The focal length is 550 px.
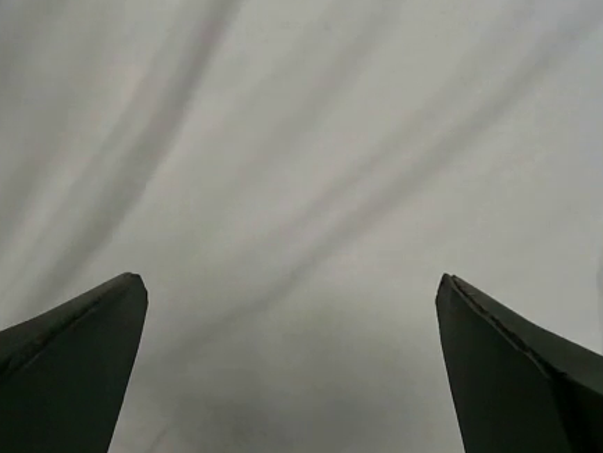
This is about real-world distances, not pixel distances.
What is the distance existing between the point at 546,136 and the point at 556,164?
0.046 ft

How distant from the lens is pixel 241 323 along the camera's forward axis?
26.3cm

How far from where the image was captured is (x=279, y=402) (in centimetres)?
26.4

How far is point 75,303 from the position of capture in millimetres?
119

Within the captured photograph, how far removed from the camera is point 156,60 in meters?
0.262

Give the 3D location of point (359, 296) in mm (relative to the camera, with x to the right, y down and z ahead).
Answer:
(28, 34, 262)

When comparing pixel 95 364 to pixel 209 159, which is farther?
pixel 209 159

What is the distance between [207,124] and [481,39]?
0.449ft

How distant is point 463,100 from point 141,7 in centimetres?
16.1

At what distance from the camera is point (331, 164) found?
26.1 cm

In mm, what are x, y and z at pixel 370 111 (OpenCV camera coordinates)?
(33, -55, 260)

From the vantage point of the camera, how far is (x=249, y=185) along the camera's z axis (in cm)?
26.2

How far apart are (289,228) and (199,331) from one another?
6.6 centimetres

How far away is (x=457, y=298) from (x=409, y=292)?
13.2 centimetres

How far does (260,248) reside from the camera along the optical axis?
0.262 m

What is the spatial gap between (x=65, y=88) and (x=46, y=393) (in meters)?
0.204

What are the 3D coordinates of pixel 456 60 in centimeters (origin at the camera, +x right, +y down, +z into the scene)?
(7.4, -7.9, 25.8)

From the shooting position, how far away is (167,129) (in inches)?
10.33

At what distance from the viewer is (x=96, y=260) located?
26.5cm

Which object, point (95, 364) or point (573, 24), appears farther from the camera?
point (573, 24)
